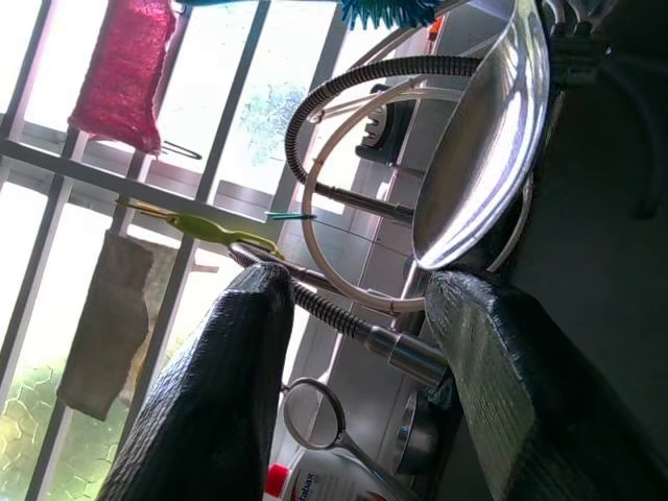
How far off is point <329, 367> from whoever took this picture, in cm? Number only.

49.8

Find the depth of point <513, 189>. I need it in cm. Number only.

10.1

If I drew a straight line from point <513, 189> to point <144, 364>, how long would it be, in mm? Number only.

596

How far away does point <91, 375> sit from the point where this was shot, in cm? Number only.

56.6

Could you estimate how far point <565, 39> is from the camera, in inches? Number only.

11.8

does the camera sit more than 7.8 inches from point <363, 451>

yes

